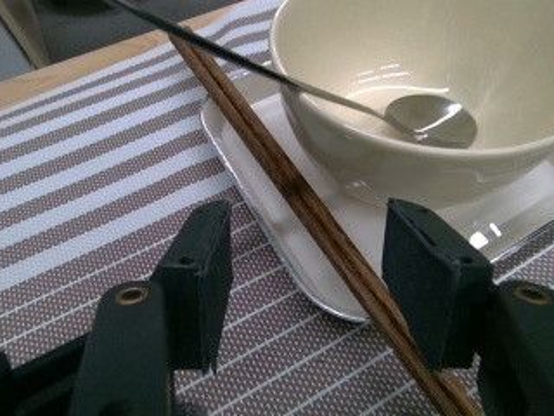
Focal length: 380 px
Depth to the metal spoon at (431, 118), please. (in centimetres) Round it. 19 centimetres
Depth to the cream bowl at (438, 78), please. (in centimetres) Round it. 19 centimetres
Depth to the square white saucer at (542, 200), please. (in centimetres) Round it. 17 centimetres
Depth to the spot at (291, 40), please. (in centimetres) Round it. 15 centimetres
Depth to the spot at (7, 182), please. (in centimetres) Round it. 20 centimetres
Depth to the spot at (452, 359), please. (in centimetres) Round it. 7 centimetres
